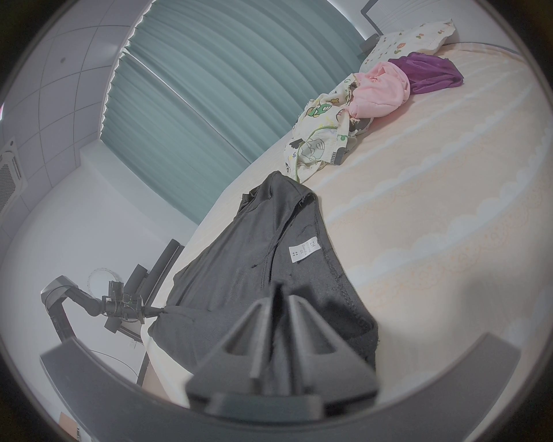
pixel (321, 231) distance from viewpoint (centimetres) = 15
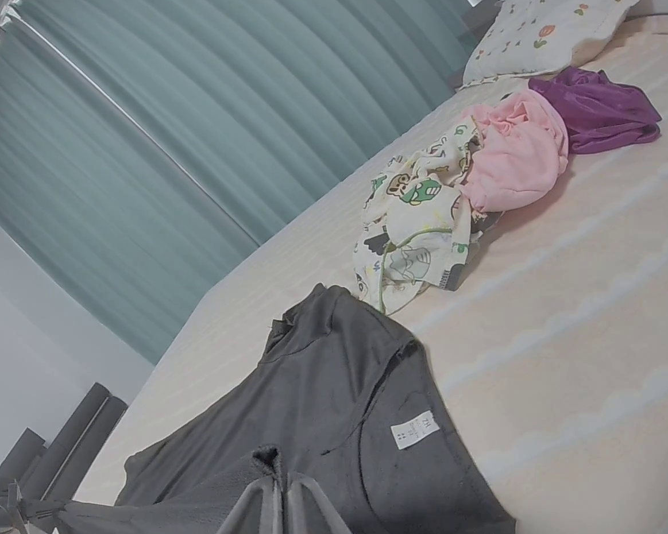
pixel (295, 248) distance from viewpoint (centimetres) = 87
